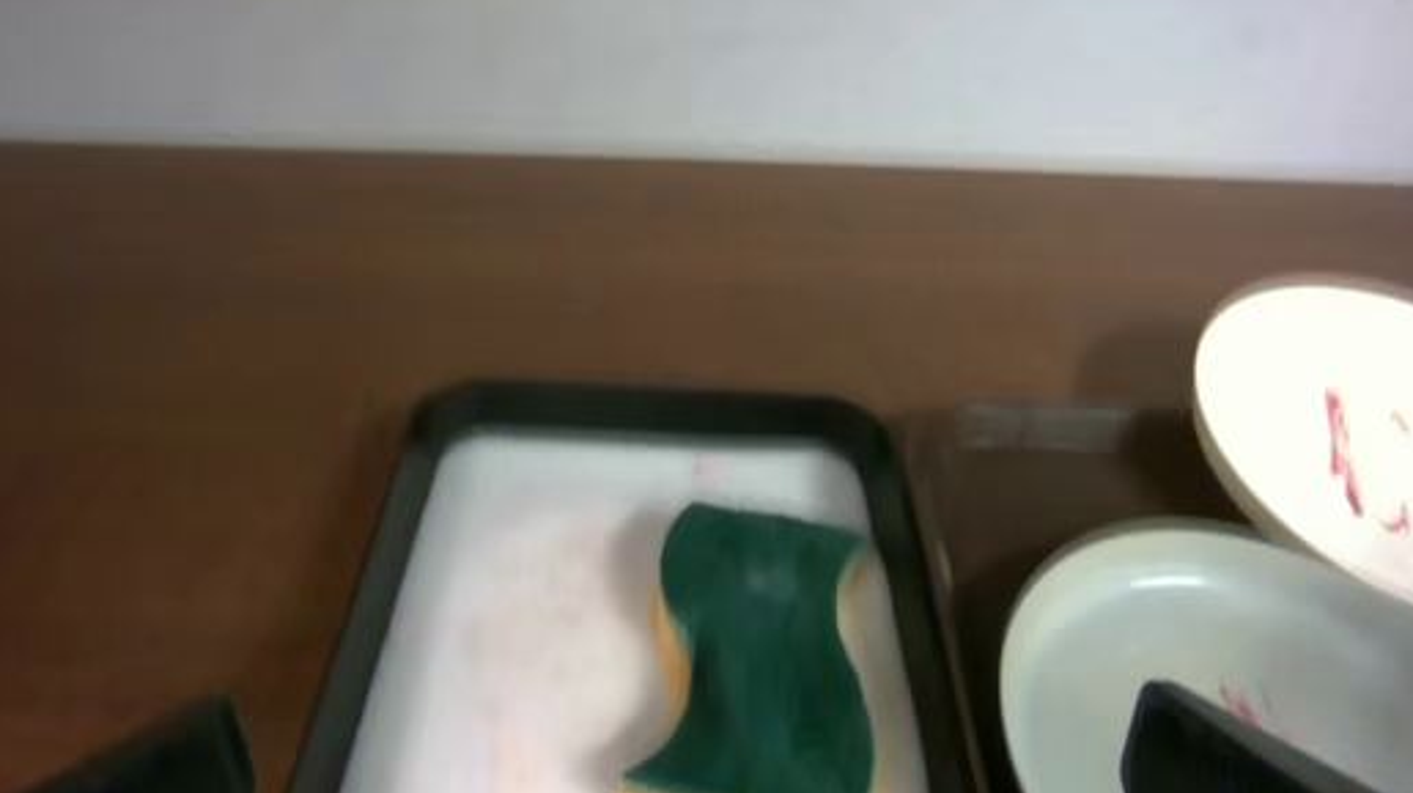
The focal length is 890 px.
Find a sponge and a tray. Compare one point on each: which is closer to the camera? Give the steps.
Sponge: at (755, 777), depth ~ 25.6 cm
Tray: at (547, 476), depth ~ 36.7 cm
Depths: 25.6 < 36.7
Closer: sponge
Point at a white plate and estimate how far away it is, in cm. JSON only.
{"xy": [1194, 607], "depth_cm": 34.4}
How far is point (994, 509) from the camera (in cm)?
38.2
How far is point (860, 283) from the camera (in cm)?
51.1
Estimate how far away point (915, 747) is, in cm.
28.2
